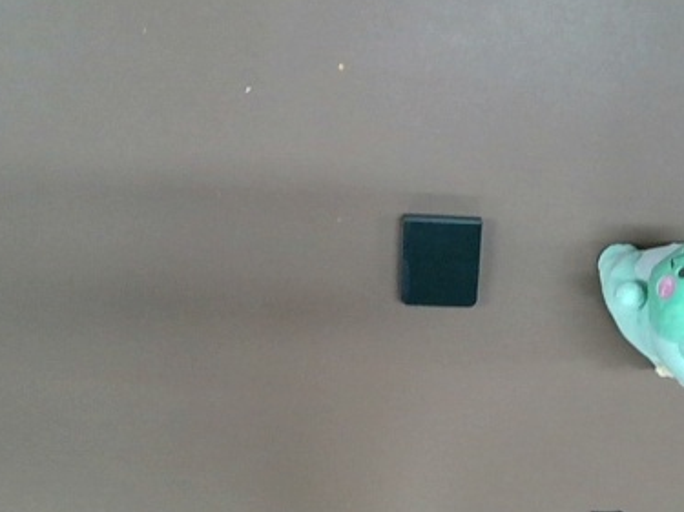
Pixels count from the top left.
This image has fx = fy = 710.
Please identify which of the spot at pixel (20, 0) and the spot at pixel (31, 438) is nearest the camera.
The spot at pixel (20, 0) is nearer the lens.

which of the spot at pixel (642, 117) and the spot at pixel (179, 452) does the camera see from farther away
Probably the spot at pixel (179, 452).

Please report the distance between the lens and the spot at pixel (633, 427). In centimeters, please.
I'd estimate 67.0 centimeters.

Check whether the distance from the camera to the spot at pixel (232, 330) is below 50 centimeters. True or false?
False.

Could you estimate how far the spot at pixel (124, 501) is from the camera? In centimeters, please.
Approximately 74.4 centimeters.

